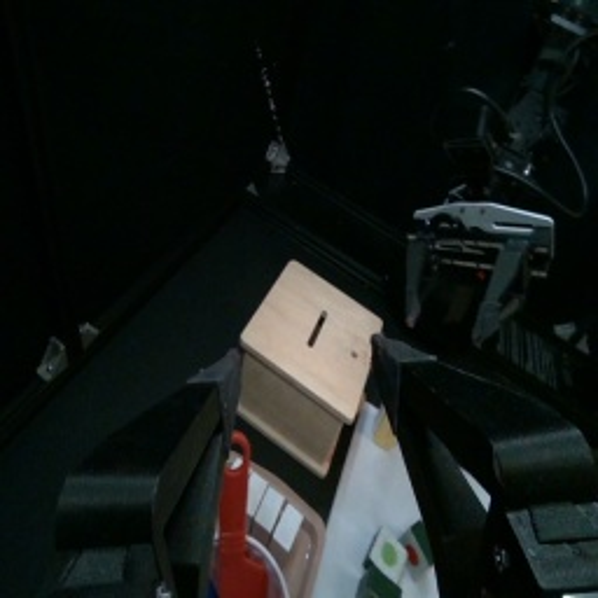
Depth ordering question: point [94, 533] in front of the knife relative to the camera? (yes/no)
Knife not visible.
Please compute the straight-line distance between point [38, 342] and the wooden box at [311, 365]. Report lengths in millimeters.
299
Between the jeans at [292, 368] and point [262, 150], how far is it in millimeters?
Jeans not found.
Find the real distance, not the image one, between point [110, 52] and point [197, 160]. Report lengths in millimeters.
205
I'm checking: point [293, 218] further than 1400 millimeters from the camera? (yes/no)
No.
